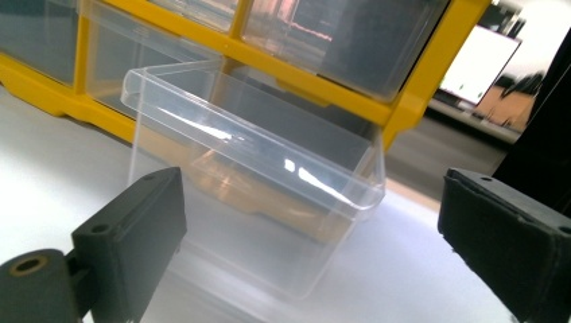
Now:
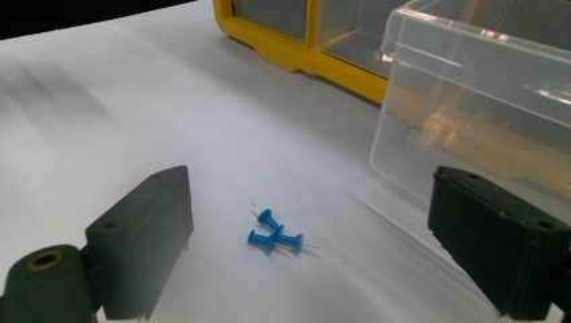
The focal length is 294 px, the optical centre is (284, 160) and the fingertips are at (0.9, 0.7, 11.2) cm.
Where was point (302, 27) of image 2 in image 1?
[71, 72]
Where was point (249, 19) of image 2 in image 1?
[3, 52]
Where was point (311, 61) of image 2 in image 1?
[80, 107]
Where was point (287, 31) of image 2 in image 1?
[54, 73]
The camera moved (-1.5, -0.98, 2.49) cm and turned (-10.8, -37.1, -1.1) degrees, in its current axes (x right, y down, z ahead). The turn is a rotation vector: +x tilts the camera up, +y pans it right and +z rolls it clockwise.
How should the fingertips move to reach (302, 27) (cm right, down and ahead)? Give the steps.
Same point in image 1: (71, 72)
Lens distortion: small, but the parallax is too slight for a reliable depth
Depth by eye ≈ 26.3 cm
Right of the camera = (x - centre x) * depth / focal length = (302 - 284) * 26.3 / 294 = 1.6 cm
Down from the camera = (y - centre y) * depth / focal length = (27 - 160) * 26.3 / 294 = -11.9 cm
Offset = (right, down, depth) - fingertips = (1.6, -11.9, 26.3) - (0.9, 0.7, 11.2) = (0.7, -12.6, 15.1) cm
Between the fingers? no
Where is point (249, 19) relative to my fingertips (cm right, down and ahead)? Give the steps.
Same point in image 1: (3, 52)
Lens distortion: small
Without the rotation = (3, 52) rotated by (10.8, 37.1, 1.1) degrees = (244, 22)
Disparity in x = 244 - 249 = -5 px, too small to triangulate
Depth by eye ≈ 31.5 cm
Right of the camera ≈ -3.8 cm
Down from the camera ≈ -15.3 cm
Offset = (right, down, depth) - fingertips = (-3.8, -15.3, 31.5) - (0.9, 0.7, 11.2) = (-4.7, -16.0, 20.3) cm
Between the fingers? no
